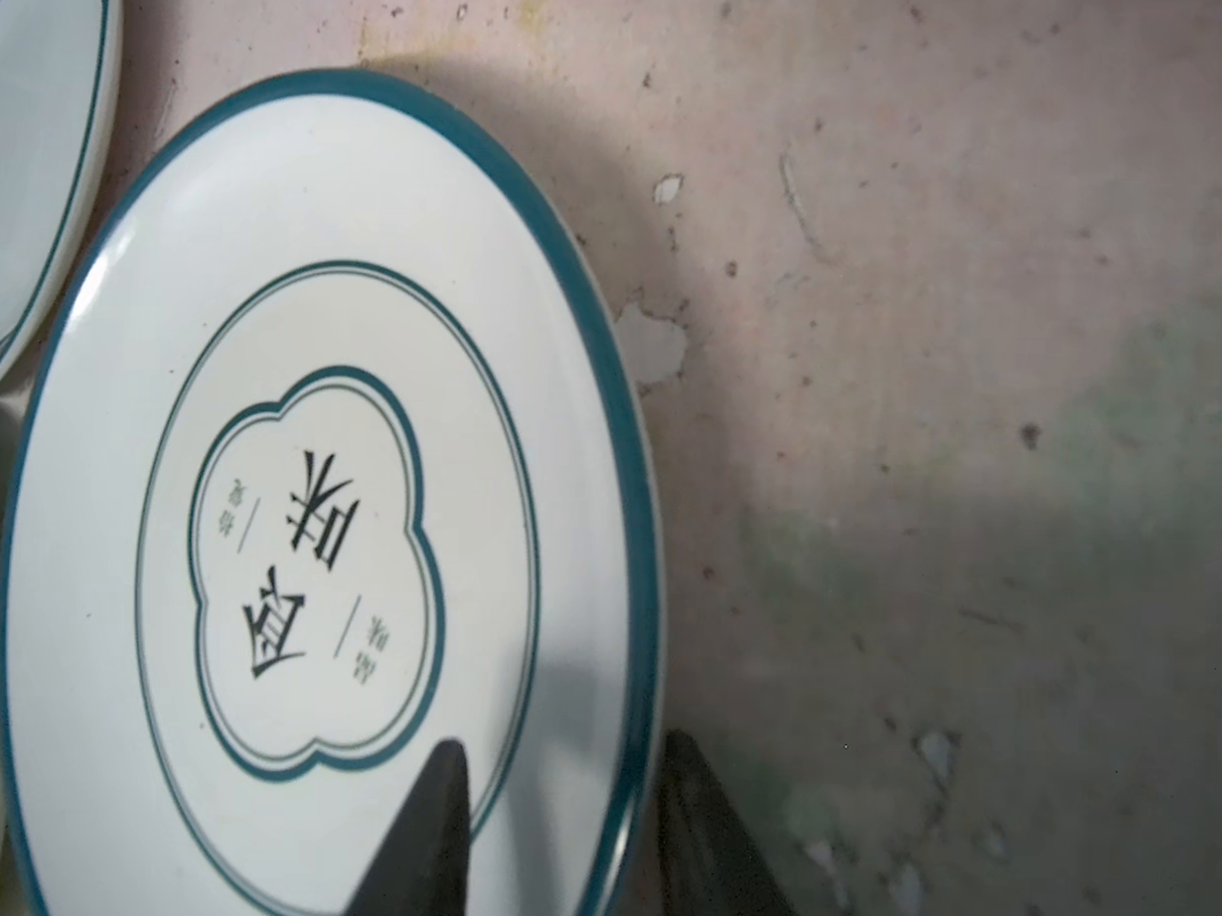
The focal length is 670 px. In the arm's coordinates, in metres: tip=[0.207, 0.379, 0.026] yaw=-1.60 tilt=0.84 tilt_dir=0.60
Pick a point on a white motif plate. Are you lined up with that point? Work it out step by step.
White motif plate: at (326, 519)
Where the gripper would land, going straight down: (554, 768)
Error right in the picture: about -0.055 m
Error up in the picture: about 0.032 m
Picture right, in the arm's axes = (cos(yaw), sin(yaw)) = (cos(-1.60), sin(-1.60)) = (-0.029, -1.000)
Picture up, in the arm's axes = (-sin(yaw), cos(yaw)) = (1.000, -0.029)
Move = error right * picture right + error up * picture up = -0.055 * (-0.029, -1.000) + 0.032 * (1.000, -0.029) = (0.034, 0.054) m
New position = tip + move = (0.207, 0.379) + (0.034, 0.054) = (0.241, 0.433) m
Length of the move = sqrt(0.034^2 + 0.054^2) = 0.064 m
Lined up (within 0.02 m)? 0.064 >= 0.02, so no
